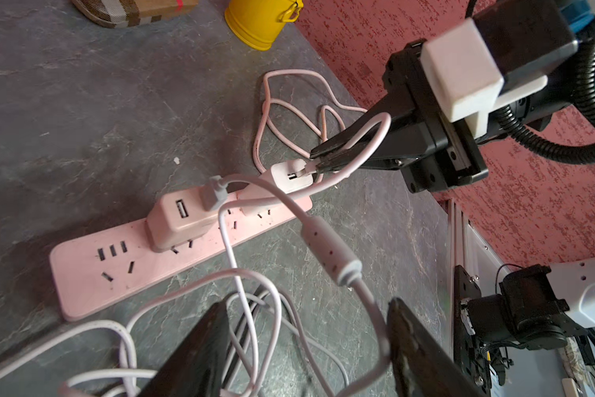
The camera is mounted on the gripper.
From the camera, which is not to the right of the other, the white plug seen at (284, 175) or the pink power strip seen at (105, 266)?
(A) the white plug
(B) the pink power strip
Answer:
(B)
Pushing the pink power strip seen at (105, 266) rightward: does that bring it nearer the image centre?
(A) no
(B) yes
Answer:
(B)
